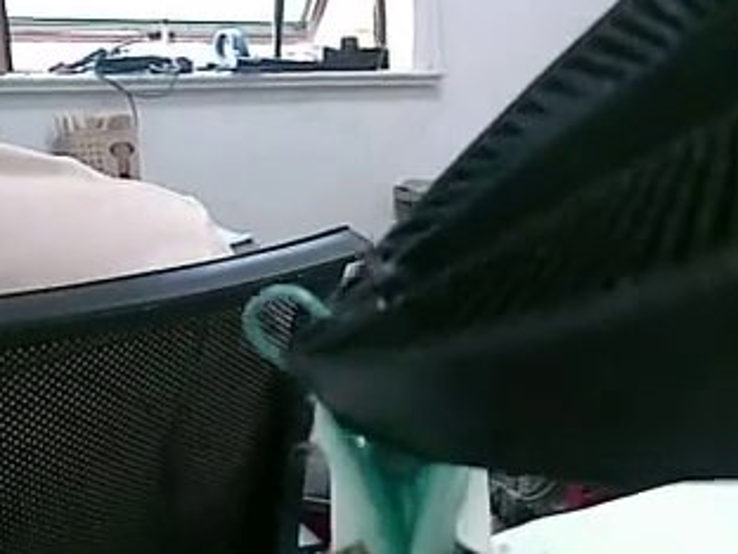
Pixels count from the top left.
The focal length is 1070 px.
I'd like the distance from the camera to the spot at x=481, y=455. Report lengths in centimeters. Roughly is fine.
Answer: 10
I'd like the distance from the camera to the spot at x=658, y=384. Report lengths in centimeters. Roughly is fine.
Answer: 9
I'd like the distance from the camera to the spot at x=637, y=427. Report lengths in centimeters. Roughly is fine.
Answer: 9
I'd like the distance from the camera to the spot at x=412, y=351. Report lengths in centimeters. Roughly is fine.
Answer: 10
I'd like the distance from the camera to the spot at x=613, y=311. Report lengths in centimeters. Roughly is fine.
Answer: 9
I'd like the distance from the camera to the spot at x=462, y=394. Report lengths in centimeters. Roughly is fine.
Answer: 10
